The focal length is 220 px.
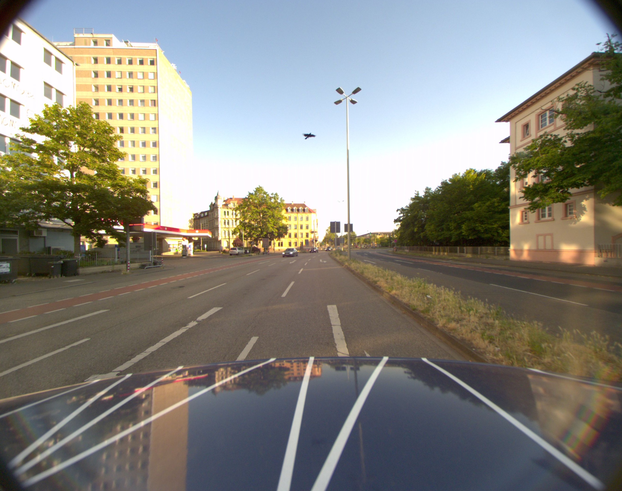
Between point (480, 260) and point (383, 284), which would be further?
point (480, 260)

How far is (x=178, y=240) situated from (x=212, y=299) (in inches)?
2002

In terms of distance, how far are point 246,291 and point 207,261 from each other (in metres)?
21.9

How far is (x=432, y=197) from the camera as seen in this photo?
101 ft

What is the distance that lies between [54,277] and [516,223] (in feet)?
109

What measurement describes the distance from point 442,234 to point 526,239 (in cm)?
1036

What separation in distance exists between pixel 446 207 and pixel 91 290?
3281 cm

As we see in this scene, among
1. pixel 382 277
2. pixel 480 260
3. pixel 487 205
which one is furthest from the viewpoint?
pixel 487 205

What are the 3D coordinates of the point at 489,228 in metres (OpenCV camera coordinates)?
(19.90, -2.13, 24.46)

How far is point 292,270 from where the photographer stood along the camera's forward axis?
15392 mm

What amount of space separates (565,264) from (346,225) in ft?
50.4

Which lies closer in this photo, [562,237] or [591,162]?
[591,162]

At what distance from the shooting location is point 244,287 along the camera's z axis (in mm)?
9528

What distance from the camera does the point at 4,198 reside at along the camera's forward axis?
1147cm

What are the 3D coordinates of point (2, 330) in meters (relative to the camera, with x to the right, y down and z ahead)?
(-7.07, 1.87, 4.98)

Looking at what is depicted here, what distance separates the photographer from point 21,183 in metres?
11.4

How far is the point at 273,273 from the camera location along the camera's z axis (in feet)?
45.3

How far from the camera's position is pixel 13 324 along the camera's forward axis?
536 cm

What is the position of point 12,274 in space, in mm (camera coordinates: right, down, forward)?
(-14597, 1304, 10629)

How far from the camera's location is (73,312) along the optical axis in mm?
6246

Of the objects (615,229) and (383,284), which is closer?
(383,284)

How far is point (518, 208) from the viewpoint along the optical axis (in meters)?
18.6

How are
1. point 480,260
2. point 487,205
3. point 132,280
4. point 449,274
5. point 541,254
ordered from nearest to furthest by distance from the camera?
point 449,274, point 132,280, point 541,254, point 480,260, point 487,205
